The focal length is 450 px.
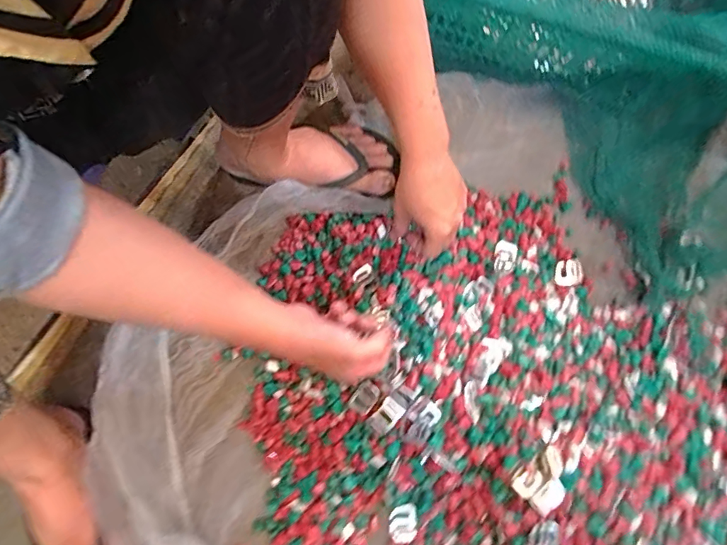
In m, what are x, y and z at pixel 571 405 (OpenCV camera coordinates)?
(0.229, 0.146, 0.492)

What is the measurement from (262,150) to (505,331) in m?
0.353

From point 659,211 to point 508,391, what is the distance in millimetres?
319

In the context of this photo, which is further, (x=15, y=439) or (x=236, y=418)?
(x=236, y=418)

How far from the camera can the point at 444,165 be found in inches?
17.71

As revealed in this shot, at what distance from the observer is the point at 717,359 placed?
1.771ft

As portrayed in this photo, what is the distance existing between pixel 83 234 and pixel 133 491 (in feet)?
0.910

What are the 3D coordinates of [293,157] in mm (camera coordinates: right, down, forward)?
(-84, -138, 536)

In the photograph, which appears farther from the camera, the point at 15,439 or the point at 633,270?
the point at 633,270

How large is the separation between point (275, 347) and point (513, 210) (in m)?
0.370

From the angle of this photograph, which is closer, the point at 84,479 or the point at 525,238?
the point at 84,479

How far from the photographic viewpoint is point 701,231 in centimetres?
56.0

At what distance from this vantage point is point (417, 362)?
48.9 cm

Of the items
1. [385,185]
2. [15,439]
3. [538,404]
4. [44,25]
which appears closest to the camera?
[44,25]

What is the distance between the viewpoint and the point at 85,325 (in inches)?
21.72

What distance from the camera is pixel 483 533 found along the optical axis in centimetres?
47.2

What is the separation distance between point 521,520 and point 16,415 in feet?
1.612

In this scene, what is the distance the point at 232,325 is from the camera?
34.8 cm

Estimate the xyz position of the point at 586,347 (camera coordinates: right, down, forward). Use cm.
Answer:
(26.5, 8.9, 53.1)

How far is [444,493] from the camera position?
490 millimetres

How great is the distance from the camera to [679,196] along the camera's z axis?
57.1 cm

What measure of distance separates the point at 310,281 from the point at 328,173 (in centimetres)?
13.5

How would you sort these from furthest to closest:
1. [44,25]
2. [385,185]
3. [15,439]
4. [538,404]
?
[385,185]
[538,404]
[15,439]
[44,25]
